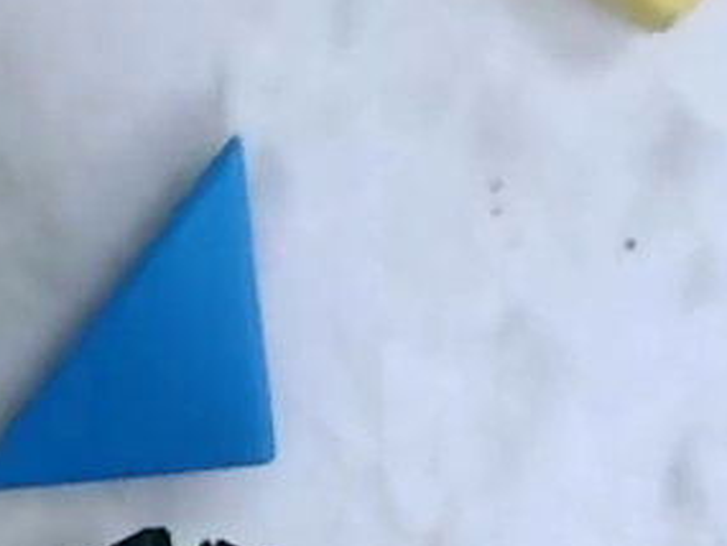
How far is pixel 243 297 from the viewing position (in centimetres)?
12.6

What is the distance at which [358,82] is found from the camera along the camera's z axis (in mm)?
130

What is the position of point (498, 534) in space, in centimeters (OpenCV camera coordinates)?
(1.6, 3.1, 13.9)

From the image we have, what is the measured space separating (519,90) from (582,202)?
0.047 ft

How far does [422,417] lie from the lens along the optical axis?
13.6 centimetres

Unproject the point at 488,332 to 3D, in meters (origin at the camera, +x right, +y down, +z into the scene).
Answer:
(0.014, 0.007, 0.135)

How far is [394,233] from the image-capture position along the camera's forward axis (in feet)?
0.434

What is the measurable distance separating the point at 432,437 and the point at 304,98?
4.1 cm

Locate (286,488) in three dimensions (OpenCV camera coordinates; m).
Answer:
(-0.009, 0.025, 0.136)

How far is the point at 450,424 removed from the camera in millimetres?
136

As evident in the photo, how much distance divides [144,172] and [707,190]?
2.42 inches

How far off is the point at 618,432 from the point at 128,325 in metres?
0.057

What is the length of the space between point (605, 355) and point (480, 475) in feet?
0.064

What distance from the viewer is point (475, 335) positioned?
13.5cm

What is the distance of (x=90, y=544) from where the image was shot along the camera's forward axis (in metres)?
0.135

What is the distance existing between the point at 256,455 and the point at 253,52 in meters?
0.045

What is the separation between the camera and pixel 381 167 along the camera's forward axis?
0.131m

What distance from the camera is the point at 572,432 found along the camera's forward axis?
5.41 inches
